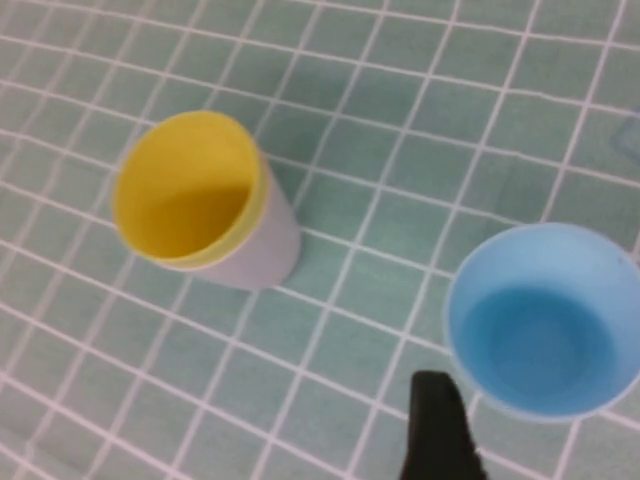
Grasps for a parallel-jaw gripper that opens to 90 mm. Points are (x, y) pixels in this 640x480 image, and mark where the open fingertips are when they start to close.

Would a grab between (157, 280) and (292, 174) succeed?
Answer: Yes

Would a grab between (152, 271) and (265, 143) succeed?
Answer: Yes

